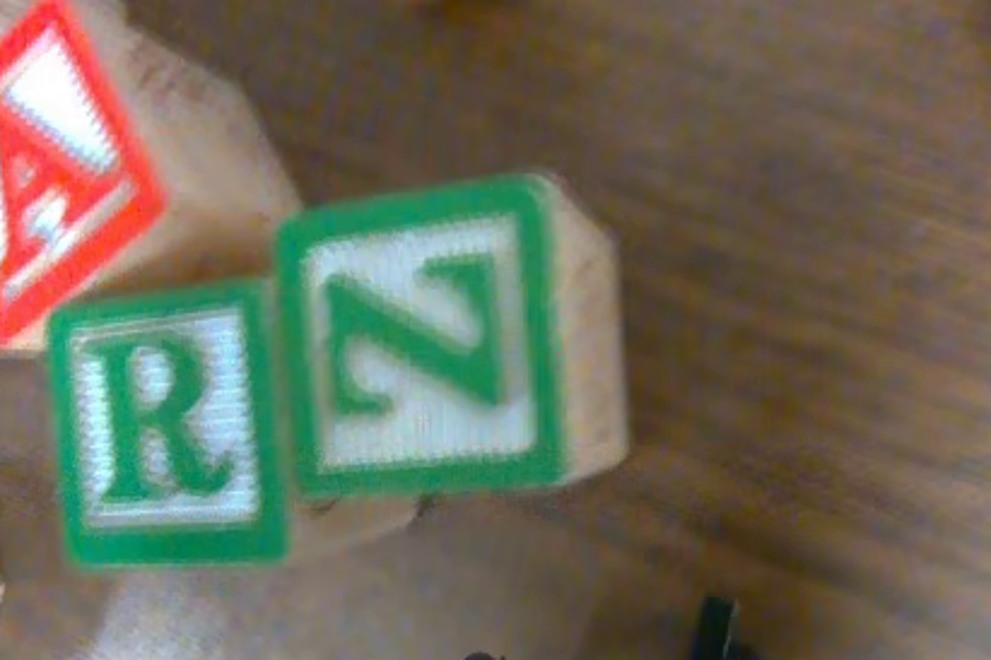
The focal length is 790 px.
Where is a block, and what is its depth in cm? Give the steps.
Position in the image: (452, 283)
Opposite edges: (441, 189), (463, 489)
Apparent span = sqrt((463 - 441)^2 + (489 - 189)^2) = 301 px
Physical span: about 2.9 cm
Depth = focal length * physical span / apparent span = 790 * 2.9 / 301 = 7.6 cm
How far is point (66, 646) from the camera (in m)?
0.127
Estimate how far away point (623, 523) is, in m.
0.102
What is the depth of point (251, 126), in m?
0.111
